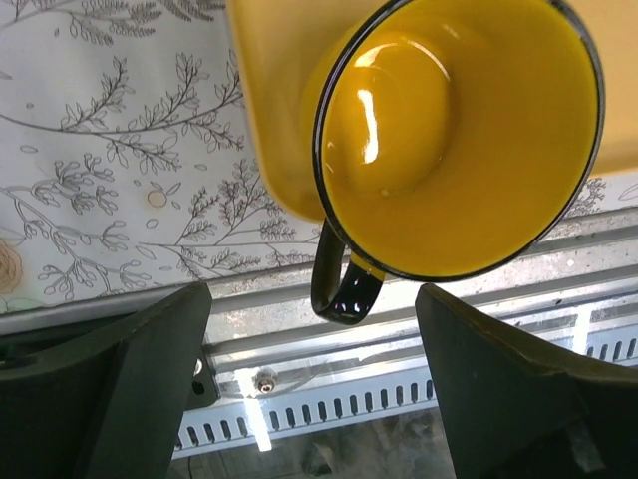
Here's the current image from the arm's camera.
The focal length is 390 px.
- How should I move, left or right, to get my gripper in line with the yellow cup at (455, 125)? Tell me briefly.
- Right, as far as I can tell.
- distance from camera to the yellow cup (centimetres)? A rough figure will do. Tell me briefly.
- 18 cm or so.
